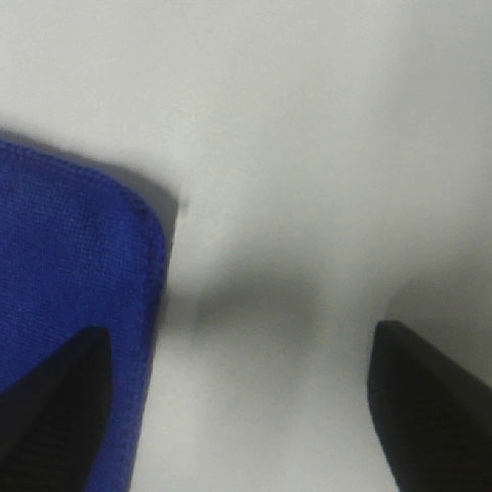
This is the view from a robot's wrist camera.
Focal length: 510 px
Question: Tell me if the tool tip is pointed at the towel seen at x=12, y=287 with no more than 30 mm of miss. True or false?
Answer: False.

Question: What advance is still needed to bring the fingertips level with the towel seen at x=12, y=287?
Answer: 3.2 cm.

